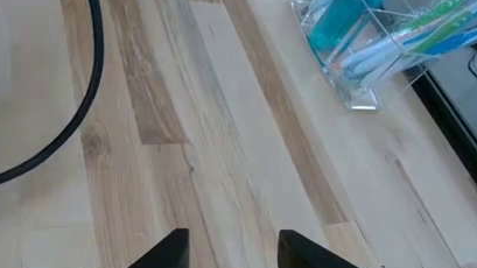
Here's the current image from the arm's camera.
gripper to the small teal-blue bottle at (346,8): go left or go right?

Right.

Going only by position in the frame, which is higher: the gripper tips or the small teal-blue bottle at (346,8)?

The small teal-blue bottle at (346,8).

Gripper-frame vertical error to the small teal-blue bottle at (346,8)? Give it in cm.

8.4 centimeters up.

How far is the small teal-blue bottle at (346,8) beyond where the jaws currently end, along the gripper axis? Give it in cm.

32.8 centimeters.

